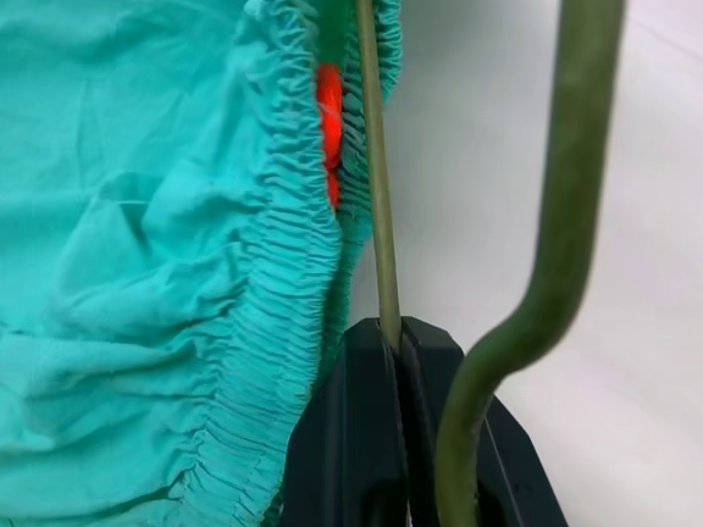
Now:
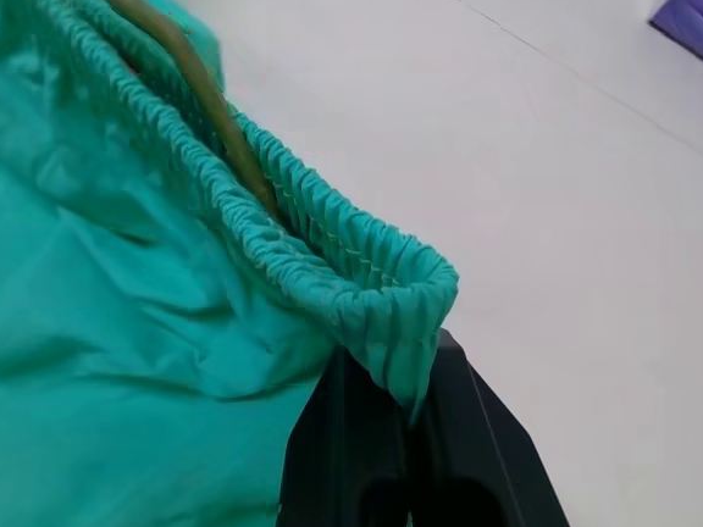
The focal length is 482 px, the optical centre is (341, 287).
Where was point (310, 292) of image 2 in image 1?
moved
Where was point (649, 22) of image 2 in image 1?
out of view
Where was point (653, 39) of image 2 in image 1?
out of view
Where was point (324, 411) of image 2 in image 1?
on the gripper
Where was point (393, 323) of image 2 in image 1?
moved
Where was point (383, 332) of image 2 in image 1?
moved
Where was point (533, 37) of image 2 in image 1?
out of view
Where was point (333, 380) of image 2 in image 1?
on the gripper
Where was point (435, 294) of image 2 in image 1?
moved
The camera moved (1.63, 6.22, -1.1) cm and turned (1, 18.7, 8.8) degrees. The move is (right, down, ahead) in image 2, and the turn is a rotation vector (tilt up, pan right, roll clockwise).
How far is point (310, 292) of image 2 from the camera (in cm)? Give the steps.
Same point in image 1: it moved, so can't triangulate
Depth by eye ~ 7.1 cm
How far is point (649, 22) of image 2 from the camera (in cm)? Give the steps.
Same point in image 1: out of view, so can't triangulate
Depth by eye ~ 38.2 cm
